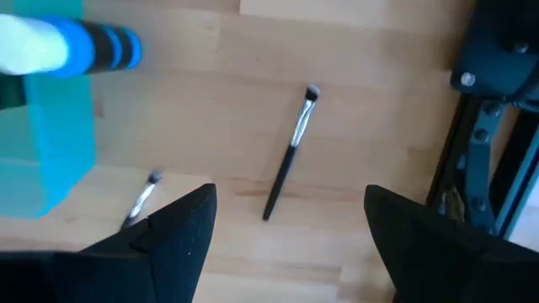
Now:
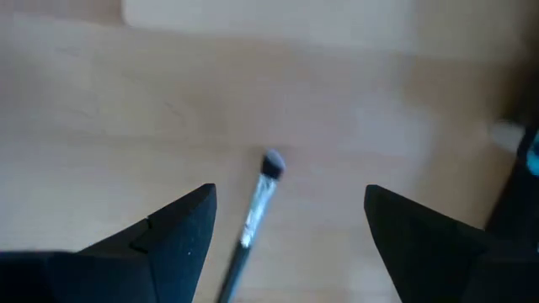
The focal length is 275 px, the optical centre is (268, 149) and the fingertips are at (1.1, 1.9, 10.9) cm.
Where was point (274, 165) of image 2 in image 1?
[313, 93]
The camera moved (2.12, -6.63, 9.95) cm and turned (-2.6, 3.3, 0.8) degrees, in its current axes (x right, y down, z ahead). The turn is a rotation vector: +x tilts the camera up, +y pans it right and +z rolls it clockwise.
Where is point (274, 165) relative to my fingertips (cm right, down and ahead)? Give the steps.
In image 1: (313, 93)
Lens distortion: small
Without the rotation = (313, 93) rotated by (2.6, -3.3, -0.8) degrees = (296, 80)
Parallax in y = 80 - 165 = -85 px
Pixels from centre = 80 - 149 = -69 px
Depth = (focal length * move down - pixels from centre * move ahead) / parallax = (275 * (-6.63) - (-69) * 9.95) / (-85) = (-1823.25 - (-686.55)) / (-85) = -1136.7 / (-85) = 13.4 cm
Right of the camera = (x - centre x) * depth / focal length = (274 - 268) * 13.4 / 275 = 0.3 cm
Down from the camera = (y - centre y) * depth / focal length = (165 - 149) * 13.4 / 275 = 0.8 cm
From the fingertips = (right, down, depth) - fingertips = (0.3, 0.8, 13.4) - (1.1, 1.9, 10.9) = (-0.8, -1.1, 2.5) cm
Is that point where the fingertips would close? no
